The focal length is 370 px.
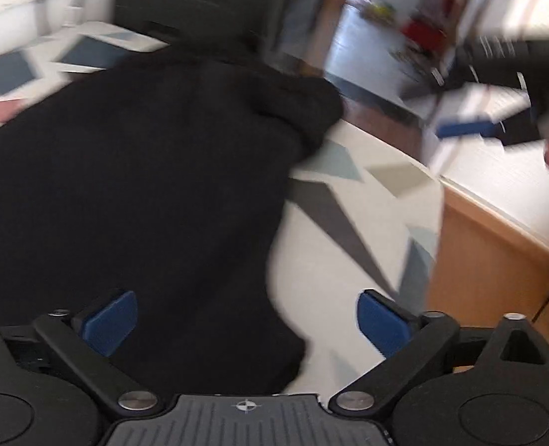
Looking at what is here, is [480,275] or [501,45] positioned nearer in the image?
[501,45]

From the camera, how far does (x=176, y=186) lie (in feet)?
0.923

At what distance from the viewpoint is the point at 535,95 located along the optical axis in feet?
0.637

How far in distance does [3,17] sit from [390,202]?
1.751 feet

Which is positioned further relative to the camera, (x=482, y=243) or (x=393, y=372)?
(x=482, y=243)

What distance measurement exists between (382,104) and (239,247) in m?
2.411

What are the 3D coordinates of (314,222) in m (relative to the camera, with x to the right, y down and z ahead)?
(0.035, -0.001, 0.321)

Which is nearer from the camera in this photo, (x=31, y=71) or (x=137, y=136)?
(x=137, y=136)

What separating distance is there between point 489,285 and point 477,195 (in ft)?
1.545

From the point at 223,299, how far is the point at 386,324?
0.142 m

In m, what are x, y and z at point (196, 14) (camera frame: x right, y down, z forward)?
(-0.109, -0.304, 0.471)

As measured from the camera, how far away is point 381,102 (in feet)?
7.947

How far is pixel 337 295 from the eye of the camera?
0.275m

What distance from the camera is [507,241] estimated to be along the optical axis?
5.560ft

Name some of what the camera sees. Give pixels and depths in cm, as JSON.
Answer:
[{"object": "black garment", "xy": [84, 195], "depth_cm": 24.7}]

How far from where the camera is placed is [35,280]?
19.5cm

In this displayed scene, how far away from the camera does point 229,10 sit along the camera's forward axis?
0.453 metres

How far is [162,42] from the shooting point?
0.488m
